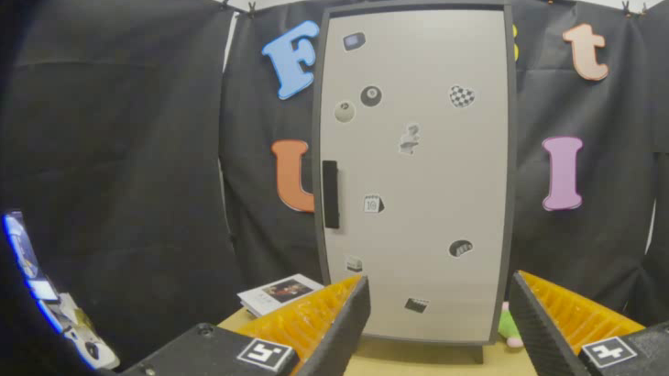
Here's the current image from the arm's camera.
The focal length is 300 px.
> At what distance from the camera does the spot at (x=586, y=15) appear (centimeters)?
68.2 cm
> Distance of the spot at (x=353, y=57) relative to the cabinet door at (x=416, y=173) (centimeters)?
28.9 cm
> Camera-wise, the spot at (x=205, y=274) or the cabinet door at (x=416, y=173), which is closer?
the cabinet door at (x=416, y=173)
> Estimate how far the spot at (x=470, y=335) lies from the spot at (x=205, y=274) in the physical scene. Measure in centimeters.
106.3 cm
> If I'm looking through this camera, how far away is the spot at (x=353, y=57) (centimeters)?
53.9 cm
